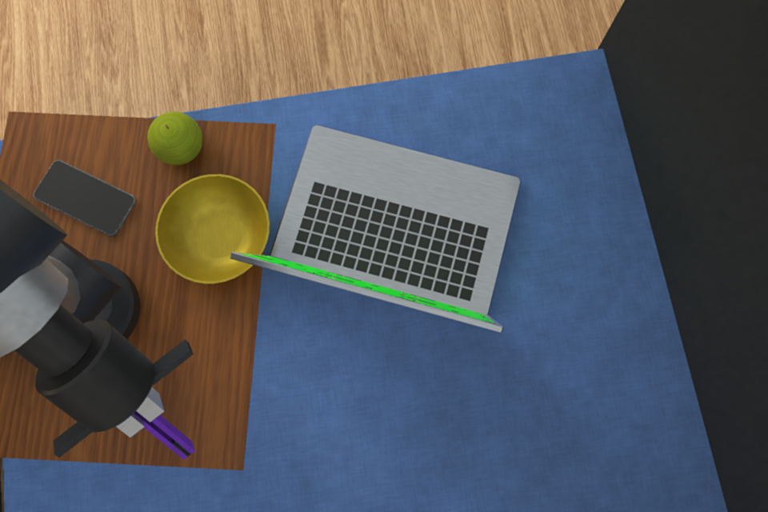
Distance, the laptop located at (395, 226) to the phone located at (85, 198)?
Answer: about 45.7 cm
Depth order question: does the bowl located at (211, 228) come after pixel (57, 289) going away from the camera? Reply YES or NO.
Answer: YES
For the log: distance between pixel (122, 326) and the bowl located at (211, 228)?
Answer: about 18.4 cm
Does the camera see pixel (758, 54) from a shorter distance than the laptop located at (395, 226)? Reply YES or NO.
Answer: YES
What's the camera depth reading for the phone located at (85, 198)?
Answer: about 104.1 cm
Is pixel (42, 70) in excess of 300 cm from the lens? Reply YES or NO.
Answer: NO
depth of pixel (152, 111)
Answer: about 173.7 cm
